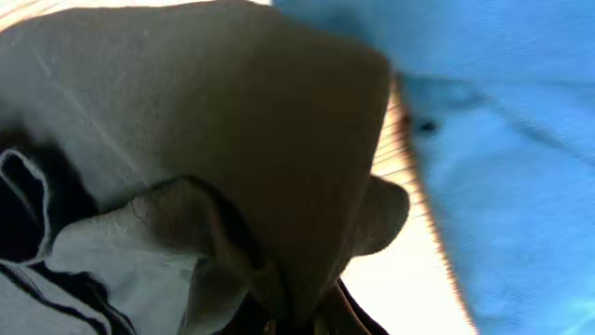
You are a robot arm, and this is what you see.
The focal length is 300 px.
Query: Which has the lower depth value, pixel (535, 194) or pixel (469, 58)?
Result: pixel (469, 58)
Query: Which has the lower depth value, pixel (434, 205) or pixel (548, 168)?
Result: pixel (548, 168)
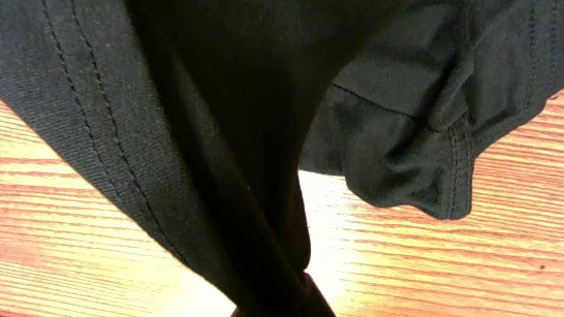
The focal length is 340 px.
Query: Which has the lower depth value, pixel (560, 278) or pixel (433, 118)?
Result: pixel (433, 118)
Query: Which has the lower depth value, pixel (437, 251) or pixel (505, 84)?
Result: pixel (505, 84)
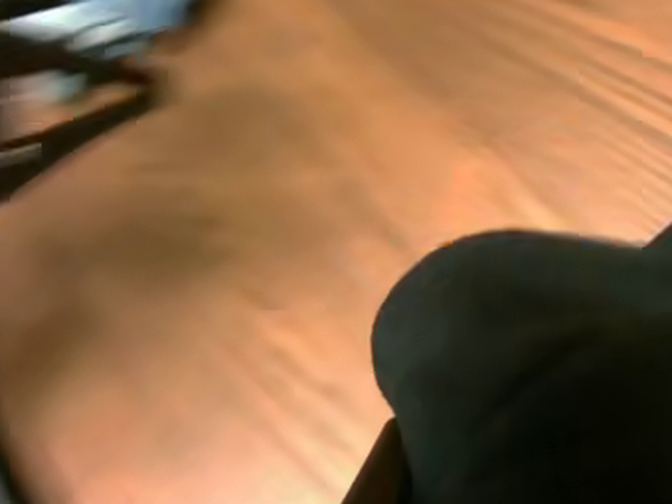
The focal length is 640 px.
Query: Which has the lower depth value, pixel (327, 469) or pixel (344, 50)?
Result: pixel (327, 469)
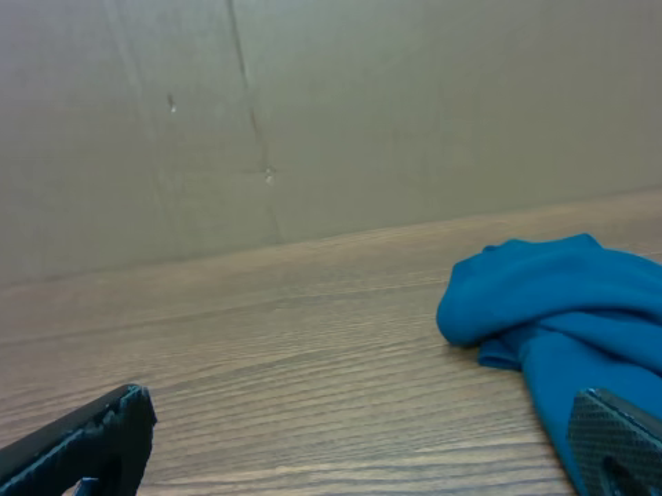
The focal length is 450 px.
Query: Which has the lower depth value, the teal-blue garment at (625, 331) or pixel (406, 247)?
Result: the teal-blue garment at (625, 331)
